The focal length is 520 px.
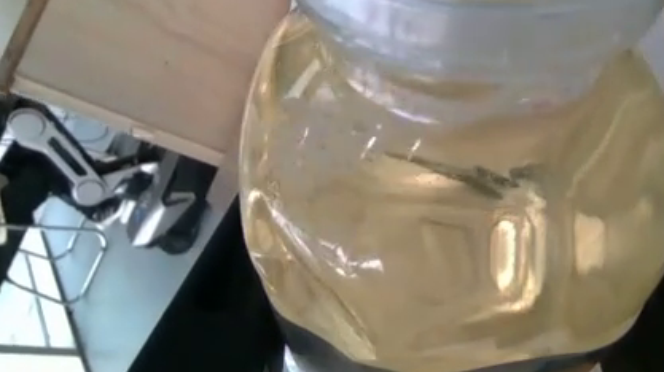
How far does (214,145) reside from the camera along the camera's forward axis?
73.3 centimetres

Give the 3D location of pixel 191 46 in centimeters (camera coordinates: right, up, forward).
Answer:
(-17.5, 17.6, 66.4)

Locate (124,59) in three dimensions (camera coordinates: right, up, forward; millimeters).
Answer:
(-245, 152, 634)

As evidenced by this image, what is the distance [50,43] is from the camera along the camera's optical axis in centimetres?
59.4

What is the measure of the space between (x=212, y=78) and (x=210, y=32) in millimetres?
60

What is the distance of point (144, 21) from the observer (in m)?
0.627

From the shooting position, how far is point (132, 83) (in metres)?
0.650

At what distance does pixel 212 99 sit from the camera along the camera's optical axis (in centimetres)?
70.3

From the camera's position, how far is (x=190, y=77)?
678 millimetres

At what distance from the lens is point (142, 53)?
25.23 inches

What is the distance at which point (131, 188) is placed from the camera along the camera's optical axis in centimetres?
137.8

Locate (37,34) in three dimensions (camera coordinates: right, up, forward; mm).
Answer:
(-319, 166, 585)

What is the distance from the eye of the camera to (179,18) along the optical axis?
643 mm
